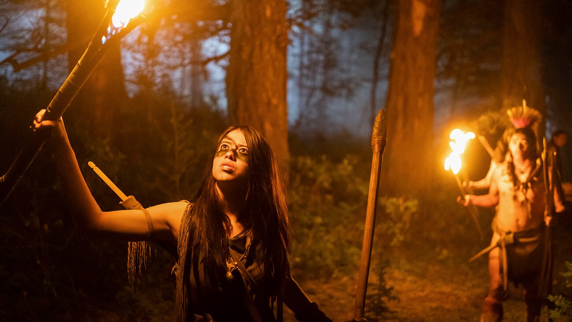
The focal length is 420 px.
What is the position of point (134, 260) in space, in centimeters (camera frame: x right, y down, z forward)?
(-93, 61, 260)

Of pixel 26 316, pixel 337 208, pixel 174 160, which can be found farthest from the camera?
pixel 337 208

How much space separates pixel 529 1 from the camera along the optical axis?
7781 millimetres

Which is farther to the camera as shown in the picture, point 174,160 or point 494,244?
point 174,160

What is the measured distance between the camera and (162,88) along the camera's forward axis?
9477 millimetres

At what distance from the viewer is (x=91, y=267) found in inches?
202

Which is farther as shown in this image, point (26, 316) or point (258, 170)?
point (26, 316)

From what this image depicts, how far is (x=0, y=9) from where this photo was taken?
522 cm

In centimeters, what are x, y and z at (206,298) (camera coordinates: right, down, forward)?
(-45, 77, 235)

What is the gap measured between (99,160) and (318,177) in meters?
4.79

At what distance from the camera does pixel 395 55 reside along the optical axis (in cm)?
862

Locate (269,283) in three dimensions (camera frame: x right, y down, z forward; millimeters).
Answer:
(-97, 721, 2488)

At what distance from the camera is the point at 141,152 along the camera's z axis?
7.10 metres

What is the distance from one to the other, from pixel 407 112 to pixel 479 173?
6.34ft

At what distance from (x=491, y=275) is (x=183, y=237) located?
11.5 ft

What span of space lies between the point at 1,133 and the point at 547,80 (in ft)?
45.9

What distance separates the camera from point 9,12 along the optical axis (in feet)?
17.6

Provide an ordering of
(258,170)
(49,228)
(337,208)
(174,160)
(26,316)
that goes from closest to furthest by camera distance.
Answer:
(258,170) → (26,316) → (49,228) → (174,160) → (337,208)

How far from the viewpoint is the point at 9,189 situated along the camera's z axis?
206cm

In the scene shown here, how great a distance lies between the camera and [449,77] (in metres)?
11.6

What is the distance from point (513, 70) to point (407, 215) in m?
3.34

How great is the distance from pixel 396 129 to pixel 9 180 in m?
7.51
